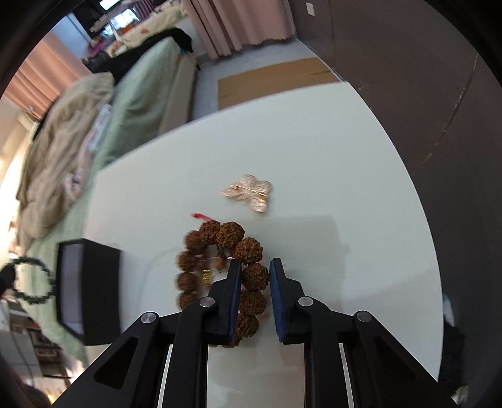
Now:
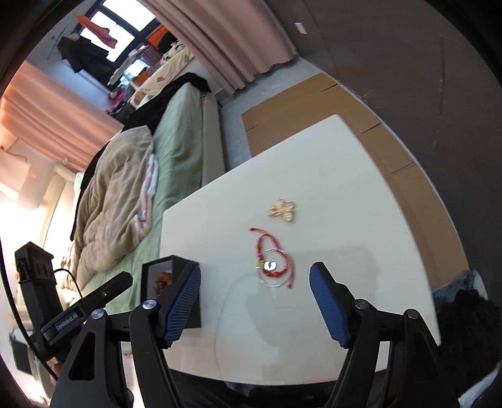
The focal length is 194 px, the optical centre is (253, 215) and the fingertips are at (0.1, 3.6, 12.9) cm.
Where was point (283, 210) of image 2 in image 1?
[251, 192]
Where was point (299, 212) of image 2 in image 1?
[276, 200]
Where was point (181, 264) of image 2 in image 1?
[93, 251]
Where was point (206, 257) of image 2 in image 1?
[131, 242]
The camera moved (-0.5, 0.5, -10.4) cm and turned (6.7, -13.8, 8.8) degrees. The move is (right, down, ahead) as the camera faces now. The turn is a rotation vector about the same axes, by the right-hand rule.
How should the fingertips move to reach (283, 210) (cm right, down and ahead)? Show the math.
In image 1: (251, 192)
Lens distortion: small
Without the rotation = (251, 192) rotated by (-6.7, 13.8, -8.8) degrees = (296, 211)
Shift in x = 296 - 283 = 13 px
Pixels from centre = 296 - 253 = 43 px
Depth = (focal length * move right - pixels from centre * move ahead) / shift = (194 * (-0.5) - 43 * (-10.4)) / 13 = (-97 - (-447.2)) / 13 = 350.2 / 13 = 26.9 cm
Right of the camera = (x - centre x) * depth / focal length = (283 - 253) * 26.9 / 194 = 4.2 cm
Down from the camera = (y - centre y) * depth / focal length = (210 - 215) * 26.9 / 194 = -0.7 cm
Offset = (right, down, depth) - fingertips = (4.2, -0.7, 26.9) - (0.1, 3.6, 12.9) = (4.1, -4.3, 14.0) cm
Is that point where the fingertips would close? no
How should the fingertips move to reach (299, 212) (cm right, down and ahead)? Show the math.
In image 1: (276, 200)
Lens distortion: small
Without the rotation = (276, 200) rotated by (-6.7, 13.8, -8.8) degrees = (324, 215)
Shift in x = 324 - 299 = 25 px
Pixels from centre = 324 - 253 = 71 px
Depth = (focal length * move right - pixels from centre * move ahead) / shift = (194 * (-0.5) - 71 * (-10.4)) / 25 = (-97 - (-738.4)) / 25 = 641.4 / 25 = 25.7 cm
Right of the camera = (x - centre x) * depth / focal length = (299 - 253) * 25.7 / 194 = 6.1 cm
Down from the camera = (y - centre y) * depth / focal length = (212 - 215) * 25.7 / 194 = -0.4 cm
Offset = (right, down, depth) - fingertips = (6.1, -0.4, 25.7) - (0.1, 3.6, 12.9) = (6.0, -4.0, 12.8) cm
Is that point where the fingertips would close? no
